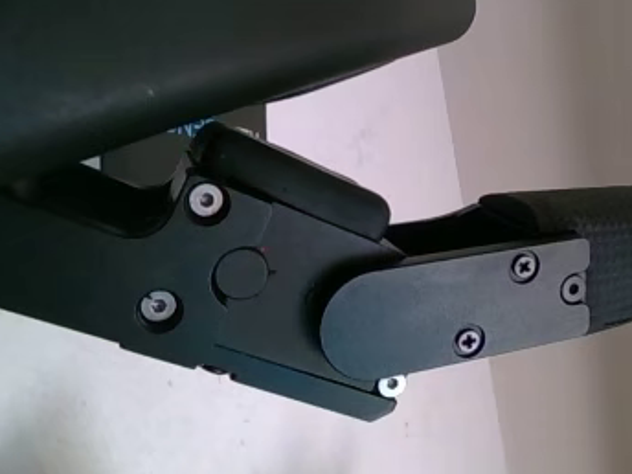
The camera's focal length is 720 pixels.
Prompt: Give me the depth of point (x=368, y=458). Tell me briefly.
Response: Relative to the camera, point (x=368, y=458) sits at a depth of 35.3 cm.

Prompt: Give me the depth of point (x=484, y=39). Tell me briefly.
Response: Relative to the camera, point (x=484, y=39) sits at a depth of 48.9 cm.

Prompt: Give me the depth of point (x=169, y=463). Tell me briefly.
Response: Relative to the camera, point (x=169, y=463) sits at a depth of 23.1 cm.

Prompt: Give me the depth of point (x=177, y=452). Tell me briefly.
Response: Relative to the camera, point (x=177, y=452) sits at a depth of 23.5 cm.

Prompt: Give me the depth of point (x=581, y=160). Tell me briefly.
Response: Relative to the camera, point (x=581, y=160) sits at a depth of 49.4 cm.

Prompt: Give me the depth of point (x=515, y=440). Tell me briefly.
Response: Relative to the camera, point (x=515, y=440) sits at a depth of 60.9 cm.

